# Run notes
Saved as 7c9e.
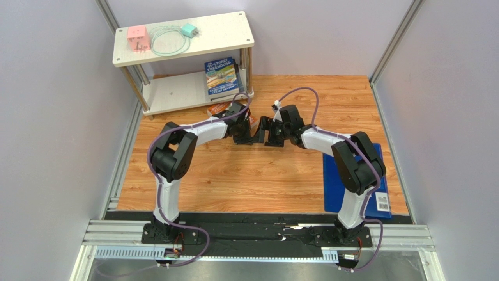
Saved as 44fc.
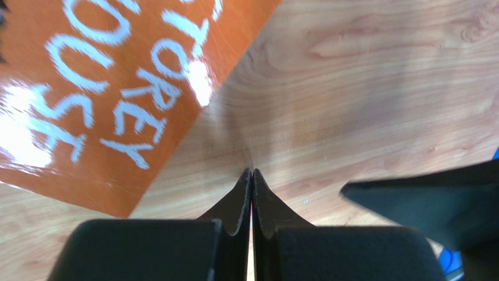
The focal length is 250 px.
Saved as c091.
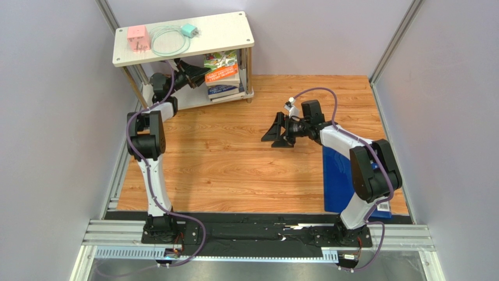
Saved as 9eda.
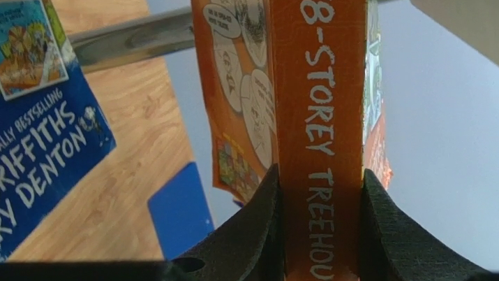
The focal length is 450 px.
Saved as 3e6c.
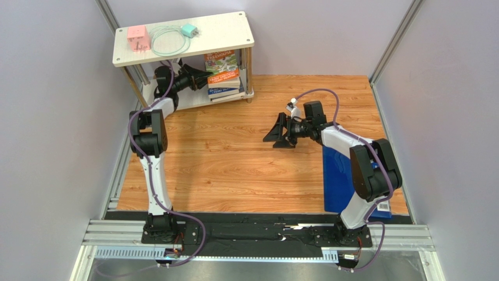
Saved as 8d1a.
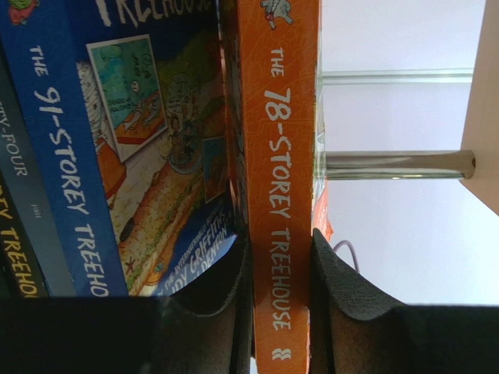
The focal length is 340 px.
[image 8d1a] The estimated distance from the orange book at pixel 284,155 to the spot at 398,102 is 86.5 cm.
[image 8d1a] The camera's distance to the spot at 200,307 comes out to 6.7 cm.
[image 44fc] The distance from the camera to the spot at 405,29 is 15.3 cm.
